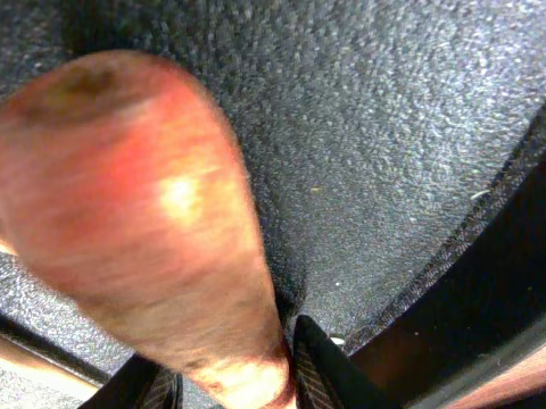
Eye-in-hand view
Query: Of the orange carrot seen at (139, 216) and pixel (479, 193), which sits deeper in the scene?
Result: pixel (479, 193)
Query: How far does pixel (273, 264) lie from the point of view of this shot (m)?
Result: approx. 0.085 m
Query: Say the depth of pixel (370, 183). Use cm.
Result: approx. 7.5 cm
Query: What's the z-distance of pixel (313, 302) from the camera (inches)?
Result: approx. 3.8 in
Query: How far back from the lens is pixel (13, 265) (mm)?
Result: approx. 72 mm
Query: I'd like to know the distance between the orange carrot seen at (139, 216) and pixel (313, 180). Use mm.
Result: approx. 36 mm
